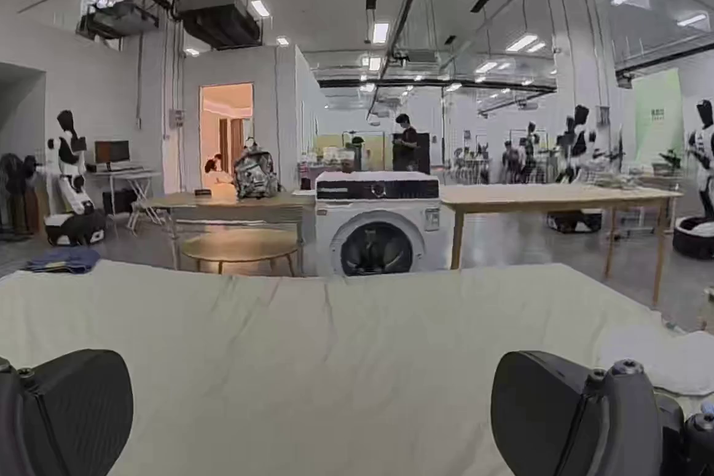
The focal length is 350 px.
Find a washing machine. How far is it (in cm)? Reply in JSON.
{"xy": [377, 221], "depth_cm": 161.7}
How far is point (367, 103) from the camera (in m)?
8.456
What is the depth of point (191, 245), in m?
2.060
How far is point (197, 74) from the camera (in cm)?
672.5
